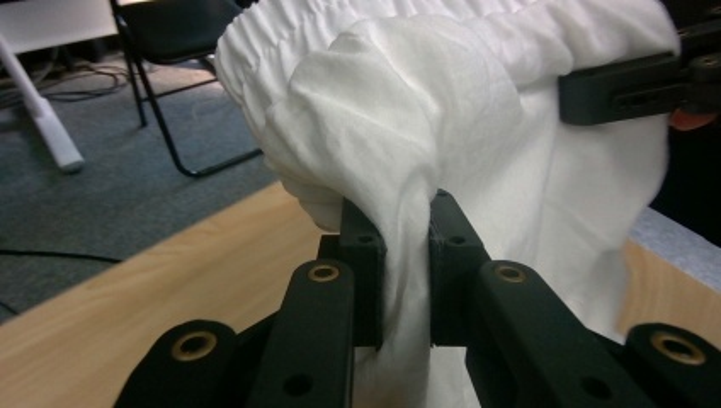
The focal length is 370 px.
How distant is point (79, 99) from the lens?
1551mm

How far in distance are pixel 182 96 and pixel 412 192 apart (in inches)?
71.02

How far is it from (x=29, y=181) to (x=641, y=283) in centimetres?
164.4

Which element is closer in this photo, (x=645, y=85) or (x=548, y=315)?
(x=548, y=315)

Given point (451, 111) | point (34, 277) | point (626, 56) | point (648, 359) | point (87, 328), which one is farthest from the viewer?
point (34, 277)

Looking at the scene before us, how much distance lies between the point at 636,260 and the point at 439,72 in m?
0.432

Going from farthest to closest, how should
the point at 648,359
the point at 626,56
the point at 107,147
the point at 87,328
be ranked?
the point at 107,147 > the point at 87,328 > the point at 626,56 > the point at 648,359

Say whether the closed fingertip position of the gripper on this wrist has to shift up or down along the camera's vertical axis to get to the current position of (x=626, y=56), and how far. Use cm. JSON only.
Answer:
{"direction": "up", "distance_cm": 7.3}

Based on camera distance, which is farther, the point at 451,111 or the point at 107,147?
the point at 107,147

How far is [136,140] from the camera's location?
1.401 m

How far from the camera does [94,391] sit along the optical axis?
0.921 feet

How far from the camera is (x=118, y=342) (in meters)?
0.307

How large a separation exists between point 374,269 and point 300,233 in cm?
33.1

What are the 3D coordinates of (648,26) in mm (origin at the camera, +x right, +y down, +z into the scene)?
(123, -76, 157)

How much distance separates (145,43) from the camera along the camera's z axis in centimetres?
102.1

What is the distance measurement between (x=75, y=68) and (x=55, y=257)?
3.618 ft

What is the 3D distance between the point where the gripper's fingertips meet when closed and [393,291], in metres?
0.031

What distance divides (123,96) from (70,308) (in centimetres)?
159.6

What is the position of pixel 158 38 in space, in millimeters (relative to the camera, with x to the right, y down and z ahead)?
(-575, -475, 1045)

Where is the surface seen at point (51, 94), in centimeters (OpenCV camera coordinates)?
(-130.3, -46.5, 154.5)

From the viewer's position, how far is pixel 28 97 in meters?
1.346

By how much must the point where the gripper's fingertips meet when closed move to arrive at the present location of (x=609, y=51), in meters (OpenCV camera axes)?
(0.100, -0.075, 0.048)

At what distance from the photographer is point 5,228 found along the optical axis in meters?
1.092

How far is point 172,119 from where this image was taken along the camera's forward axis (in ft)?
4.940

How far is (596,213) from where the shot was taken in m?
0.173

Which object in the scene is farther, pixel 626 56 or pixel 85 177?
pixel 85 177

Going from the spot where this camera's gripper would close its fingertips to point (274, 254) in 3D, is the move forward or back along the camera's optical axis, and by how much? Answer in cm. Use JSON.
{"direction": "forward", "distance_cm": 26.8}
